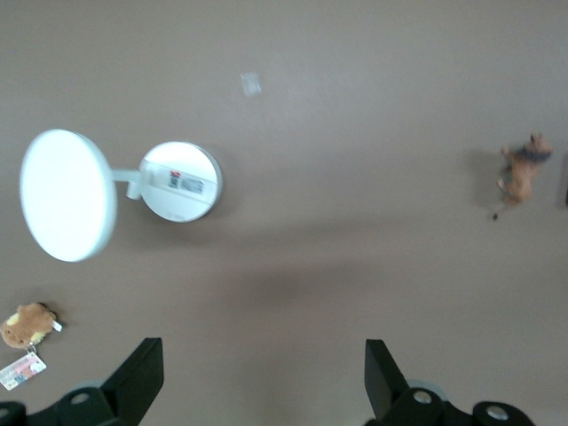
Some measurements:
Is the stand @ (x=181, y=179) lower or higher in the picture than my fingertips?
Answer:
Higher.
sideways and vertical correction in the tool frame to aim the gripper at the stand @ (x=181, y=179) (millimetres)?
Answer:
146 millimetres to the left, then 86 millimetres up.
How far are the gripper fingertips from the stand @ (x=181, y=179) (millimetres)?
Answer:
Approx. 390 millimetres.
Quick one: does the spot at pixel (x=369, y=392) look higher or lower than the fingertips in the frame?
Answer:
Lower.
